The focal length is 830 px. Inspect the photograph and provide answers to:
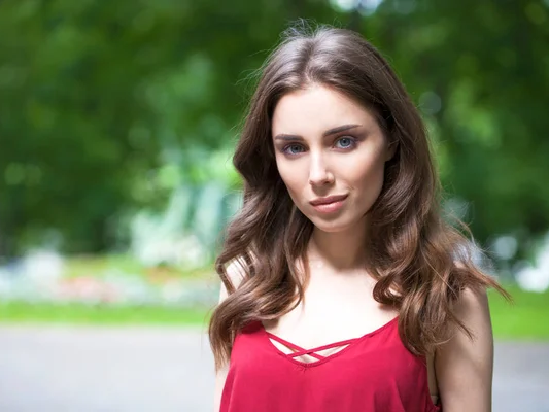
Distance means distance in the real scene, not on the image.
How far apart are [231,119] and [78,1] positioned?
1482 mm

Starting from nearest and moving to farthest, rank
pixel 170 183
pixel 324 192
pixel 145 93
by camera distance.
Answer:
pixel 324 192 < pixel 145 93 < pixel 170 183

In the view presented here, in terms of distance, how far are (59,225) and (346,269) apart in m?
8.73

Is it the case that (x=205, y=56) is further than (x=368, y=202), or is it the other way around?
(x=205, y=56)

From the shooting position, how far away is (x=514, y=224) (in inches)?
328

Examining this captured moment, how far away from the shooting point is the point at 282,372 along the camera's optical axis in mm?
1244

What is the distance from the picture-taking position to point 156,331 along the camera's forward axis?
6.13 metres

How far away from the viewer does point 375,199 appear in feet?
4.29

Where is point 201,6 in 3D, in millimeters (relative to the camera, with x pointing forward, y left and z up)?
(4565, 404, 1100)

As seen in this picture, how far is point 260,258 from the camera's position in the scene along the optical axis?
143 cm

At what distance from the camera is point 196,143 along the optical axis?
8.26 meters

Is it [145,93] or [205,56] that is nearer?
[205,56]

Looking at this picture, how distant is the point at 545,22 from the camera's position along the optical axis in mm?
4387

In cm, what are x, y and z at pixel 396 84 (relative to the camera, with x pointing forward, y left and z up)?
(129, -19, 19)

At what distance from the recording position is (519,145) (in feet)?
21.8

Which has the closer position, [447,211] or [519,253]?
[447,211]

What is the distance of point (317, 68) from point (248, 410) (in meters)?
0.53

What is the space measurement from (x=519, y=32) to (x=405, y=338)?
3.62 m

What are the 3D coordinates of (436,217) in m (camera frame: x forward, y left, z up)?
(1.35, -0.26, -0.02)

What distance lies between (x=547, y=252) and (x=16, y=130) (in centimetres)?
517

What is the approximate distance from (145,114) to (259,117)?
242 inches

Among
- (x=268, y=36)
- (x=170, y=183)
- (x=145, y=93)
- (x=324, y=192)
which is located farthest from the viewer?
(x=170, y=183)

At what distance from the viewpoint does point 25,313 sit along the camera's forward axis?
649 centimetres
